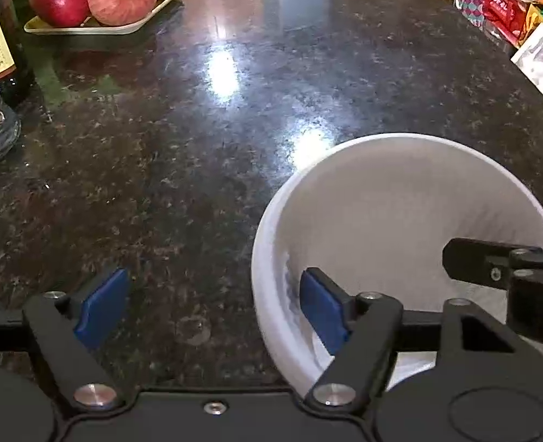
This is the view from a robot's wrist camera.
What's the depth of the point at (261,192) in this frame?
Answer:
Its depth is about 25.0 centimeters.
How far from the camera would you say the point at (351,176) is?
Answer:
Around 16.9 centimeters.
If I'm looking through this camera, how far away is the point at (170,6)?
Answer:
44.4 centimeters.
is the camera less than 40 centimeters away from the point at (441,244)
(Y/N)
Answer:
Y
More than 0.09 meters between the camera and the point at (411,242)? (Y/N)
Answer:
Y
